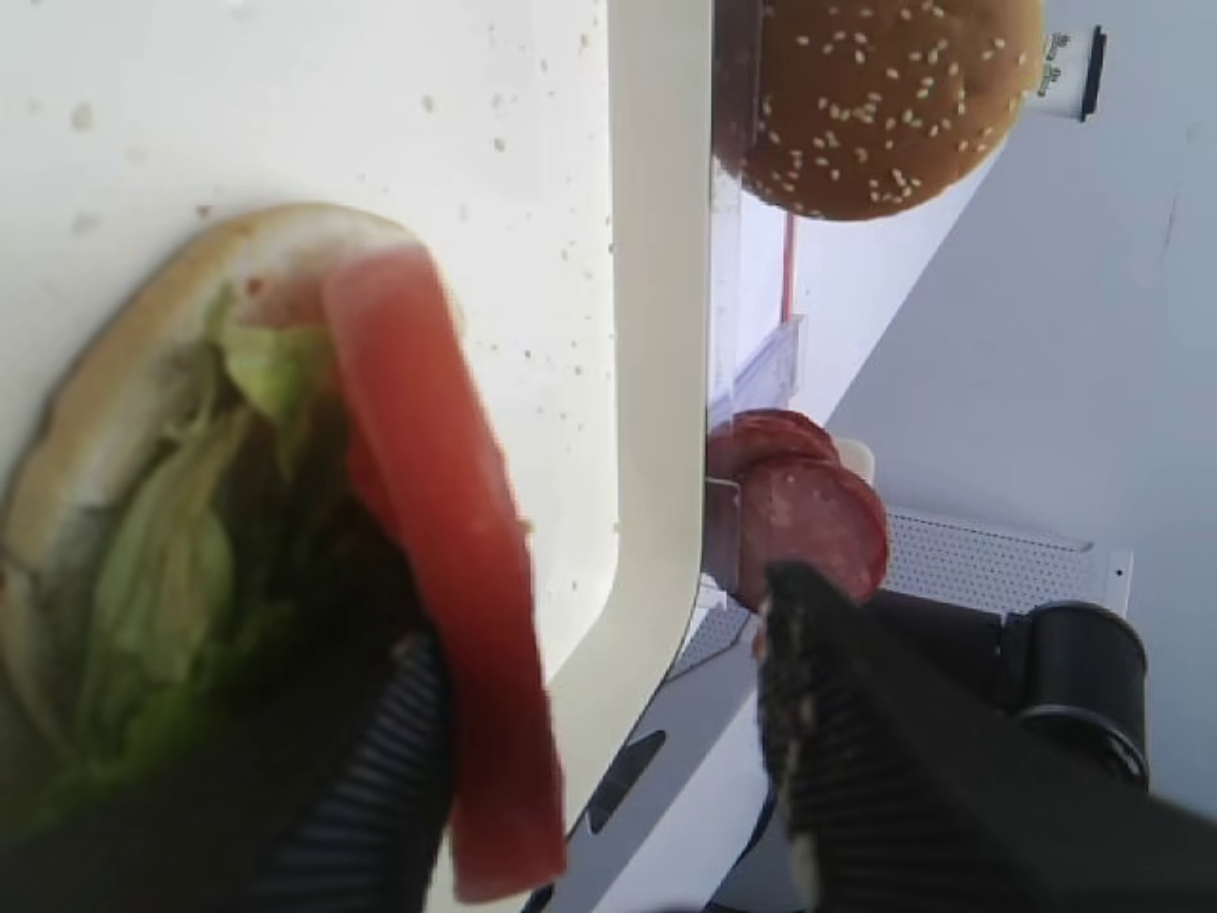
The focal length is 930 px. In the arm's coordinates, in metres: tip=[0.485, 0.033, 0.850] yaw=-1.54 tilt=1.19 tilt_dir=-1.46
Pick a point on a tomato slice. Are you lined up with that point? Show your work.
Tomato slice: pixel (424, 461)
Where the gripper would land if lowered vertically: (240, 553)
Gap right in the picture ≈ -0.024 m (measured in the arm's xy plane; from this camera angle, the point appears right of the landing spot)
Gap up in the picture ≈ 0.030 m
Picture right, in the arm's axes = (cos(yaw), sin(yaw)) = (cos(-1.54), sin(-1.54)) = (0.031, -1.000)
Picture up, in the arm's axes = (-sin(yaw), cos(yaw)) = (1.000, 0.031)
Move = gap right × picture right + gap up × picture up = -0.024 × (0.031, -1.000) + 0.030 × (1.000, 0.031) = (0.029, 0.025) m
Target = tip + move = (0.485, 0.033) + (0.029, 0.025) = (0.514, 0.058) m
Distance to move = √(0.029² + 0.025²) = 0.038 m
Lined up (within 0.02 m)? 0.038 ≥ 0.02, so no
